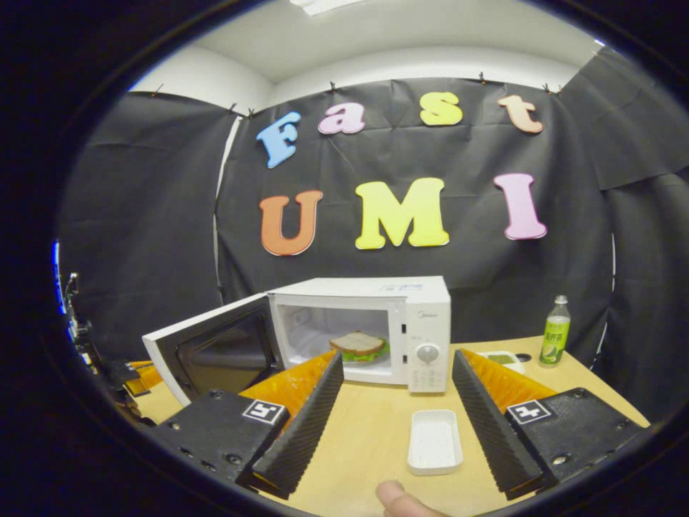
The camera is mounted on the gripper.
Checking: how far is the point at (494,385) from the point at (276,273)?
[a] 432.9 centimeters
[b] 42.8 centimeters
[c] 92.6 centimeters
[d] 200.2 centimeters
c
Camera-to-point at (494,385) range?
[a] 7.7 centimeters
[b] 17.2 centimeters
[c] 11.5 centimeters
a
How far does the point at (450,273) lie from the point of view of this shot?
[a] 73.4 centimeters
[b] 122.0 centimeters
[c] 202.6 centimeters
a
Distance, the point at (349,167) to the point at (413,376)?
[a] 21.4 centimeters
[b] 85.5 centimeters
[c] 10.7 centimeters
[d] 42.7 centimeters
b
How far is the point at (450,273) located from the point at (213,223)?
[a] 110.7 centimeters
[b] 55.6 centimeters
a
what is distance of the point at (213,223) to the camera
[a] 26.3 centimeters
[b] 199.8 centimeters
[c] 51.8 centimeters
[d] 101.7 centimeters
d
